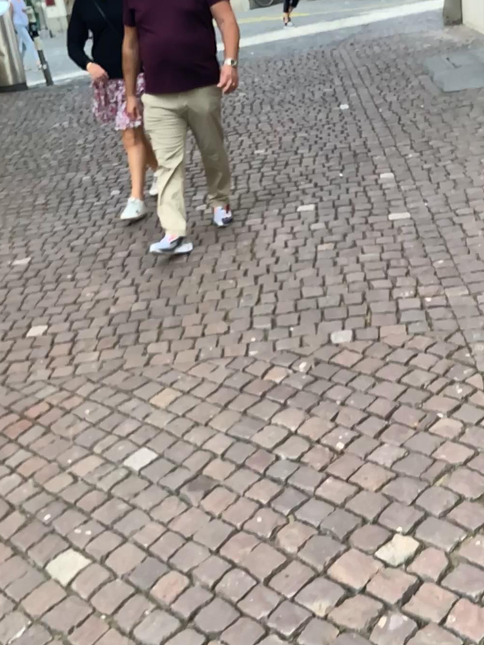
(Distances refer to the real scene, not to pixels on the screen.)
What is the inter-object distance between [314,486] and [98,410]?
99 centimetres

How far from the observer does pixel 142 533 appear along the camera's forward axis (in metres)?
2.22

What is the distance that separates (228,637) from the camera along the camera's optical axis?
71.5 inches

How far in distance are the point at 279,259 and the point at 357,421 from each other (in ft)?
5.00

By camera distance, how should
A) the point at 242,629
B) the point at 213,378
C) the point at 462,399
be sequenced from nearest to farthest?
the point at 242,629
the point at 462,399
the point at 213,378

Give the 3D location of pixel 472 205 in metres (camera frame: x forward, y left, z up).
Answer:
(4.09, -1.21, 0.61)

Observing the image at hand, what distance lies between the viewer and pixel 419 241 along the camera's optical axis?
3811mm

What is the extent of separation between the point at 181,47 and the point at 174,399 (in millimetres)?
2112

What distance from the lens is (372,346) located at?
2.94 meters

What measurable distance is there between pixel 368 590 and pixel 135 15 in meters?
3.45

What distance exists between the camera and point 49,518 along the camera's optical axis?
7.76 feet

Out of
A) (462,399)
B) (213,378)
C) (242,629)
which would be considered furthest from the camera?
(213,378)

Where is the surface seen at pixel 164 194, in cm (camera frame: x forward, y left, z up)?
(466, 47, 77)

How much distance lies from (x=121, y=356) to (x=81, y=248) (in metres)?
1.54

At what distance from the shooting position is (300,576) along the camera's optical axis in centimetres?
195

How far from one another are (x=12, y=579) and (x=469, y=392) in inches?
60.5

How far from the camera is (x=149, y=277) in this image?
401 cm

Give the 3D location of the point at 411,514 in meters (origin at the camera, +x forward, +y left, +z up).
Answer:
(2.07, -0.46, -0.52)

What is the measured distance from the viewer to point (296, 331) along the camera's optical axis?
3.16 metres

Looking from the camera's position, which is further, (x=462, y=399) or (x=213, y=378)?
(x=213, y=378)

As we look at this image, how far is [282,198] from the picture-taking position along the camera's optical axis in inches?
183

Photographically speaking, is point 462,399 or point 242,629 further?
point 462,399
